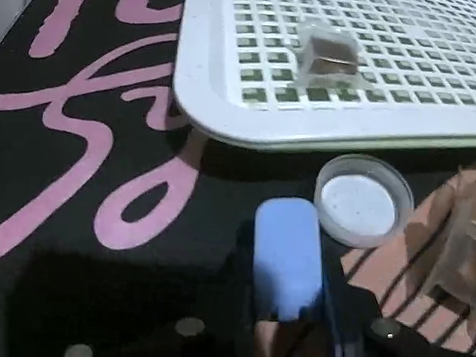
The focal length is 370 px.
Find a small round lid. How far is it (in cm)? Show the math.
Position in the image: (363, 202)
Edge pixels: (317, 179), (405, 224)
Size in pixels = √((405 - 317)² + (224 - 179)²) = 99 px
True size ≈ 4.2 cm
Depth = focal length × true size / size in pixels = 370 × 4.2 / 99 = 15.7 cm
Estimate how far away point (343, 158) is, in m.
0.156
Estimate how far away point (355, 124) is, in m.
0.133
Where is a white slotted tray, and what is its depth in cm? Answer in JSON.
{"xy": [443, 37], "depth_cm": 25.1}
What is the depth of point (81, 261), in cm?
11.8
